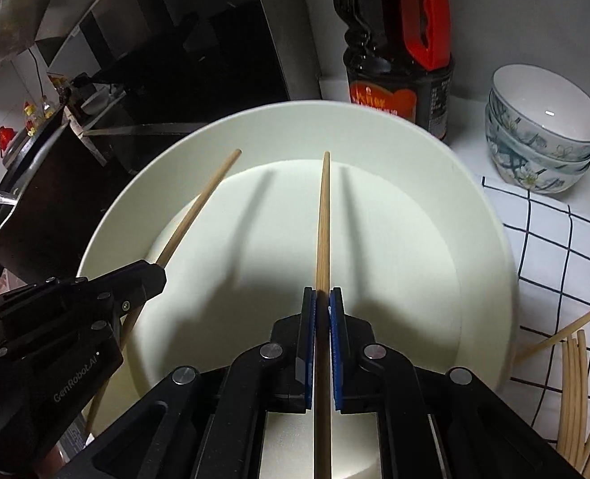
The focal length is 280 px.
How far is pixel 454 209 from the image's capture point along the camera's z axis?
0.484 feet

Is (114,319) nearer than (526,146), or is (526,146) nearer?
(114,319)

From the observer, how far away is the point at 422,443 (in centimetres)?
4.0

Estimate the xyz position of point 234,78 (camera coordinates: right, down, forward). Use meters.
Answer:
(-0.076, -0.191, 0.284)

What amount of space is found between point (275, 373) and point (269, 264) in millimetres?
132

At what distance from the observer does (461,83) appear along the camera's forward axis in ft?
0.756

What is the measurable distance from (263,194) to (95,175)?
8.34 inches

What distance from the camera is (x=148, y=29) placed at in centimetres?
25.9

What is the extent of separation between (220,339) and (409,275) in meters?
0.135

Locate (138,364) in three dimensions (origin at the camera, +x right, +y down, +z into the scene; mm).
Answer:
(-128, 100, 179)

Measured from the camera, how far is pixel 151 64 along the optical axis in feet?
1.050

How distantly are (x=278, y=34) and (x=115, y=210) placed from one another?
0.230m

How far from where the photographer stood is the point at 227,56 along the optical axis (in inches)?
10.18

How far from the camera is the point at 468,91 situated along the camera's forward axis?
0.232 metres

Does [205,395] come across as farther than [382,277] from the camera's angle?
No

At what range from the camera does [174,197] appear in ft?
0.805

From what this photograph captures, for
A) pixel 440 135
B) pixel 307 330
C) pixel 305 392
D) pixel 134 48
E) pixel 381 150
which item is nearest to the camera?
pixel 305 392

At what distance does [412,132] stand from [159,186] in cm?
21.6

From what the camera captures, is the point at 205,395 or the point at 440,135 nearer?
the point at 205,395

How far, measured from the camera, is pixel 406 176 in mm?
186

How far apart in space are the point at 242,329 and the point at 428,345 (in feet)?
0.393

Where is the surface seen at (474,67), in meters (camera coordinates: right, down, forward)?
(0.187, -0.186, 0.205)

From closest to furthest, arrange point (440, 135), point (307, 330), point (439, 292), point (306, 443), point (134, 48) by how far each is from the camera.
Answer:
point (307, 330), point (306, 443), point (439, 292), point (440, 135), point (134, 48)
